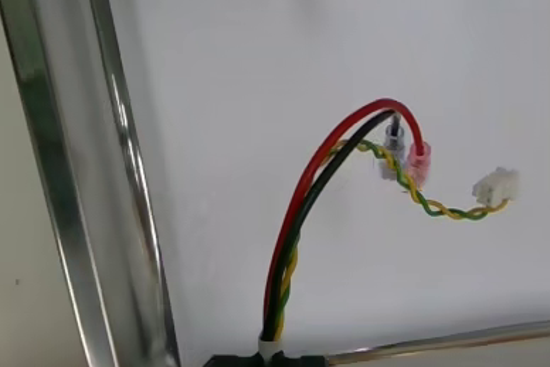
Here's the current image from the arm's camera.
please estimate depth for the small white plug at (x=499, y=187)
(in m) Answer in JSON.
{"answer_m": 0.21}
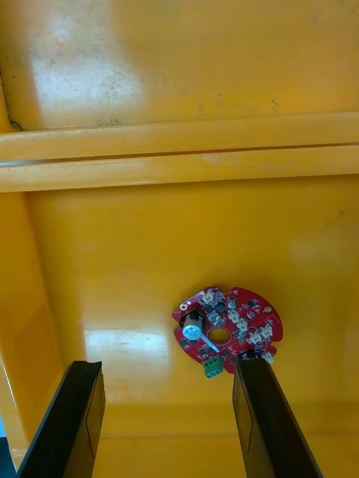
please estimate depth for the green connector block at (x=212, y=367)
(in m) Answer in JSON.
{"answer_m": 0.26}
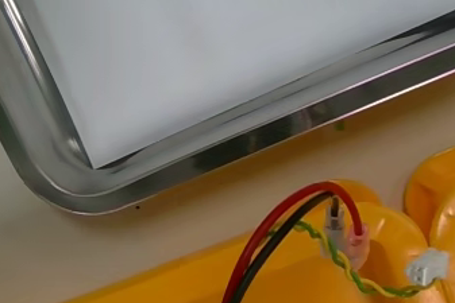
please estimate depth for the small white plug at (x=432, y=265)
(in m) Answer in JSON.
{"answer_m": 0.19}
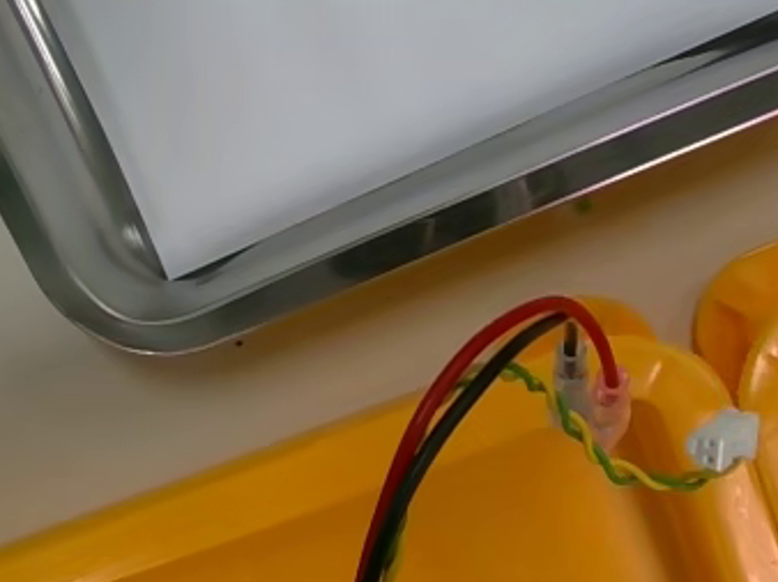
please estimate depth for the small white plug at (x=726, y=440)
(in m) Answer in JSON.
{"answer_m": 0.20}
